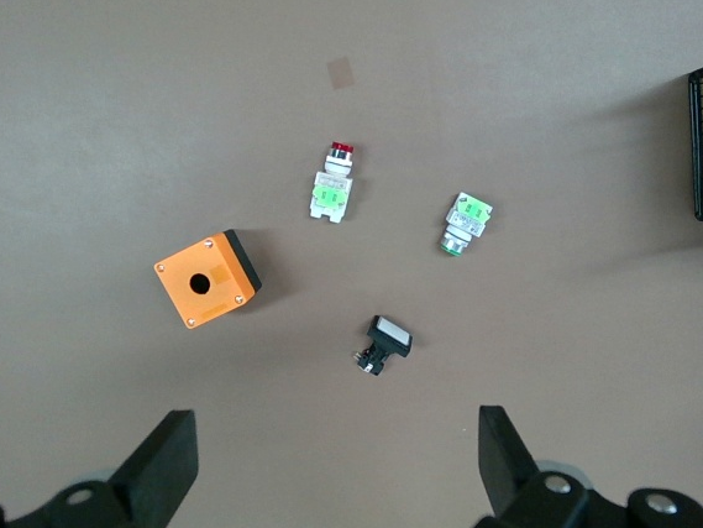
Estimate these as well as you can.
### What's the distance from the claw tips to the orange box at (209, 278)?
The orange box sits 35.9 centimetres from the gripper's fingertips.

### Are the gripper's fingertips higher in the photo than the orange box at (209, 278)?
No.

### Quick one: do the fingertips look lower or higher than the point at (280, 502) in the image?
The fingertips are higher in the image.

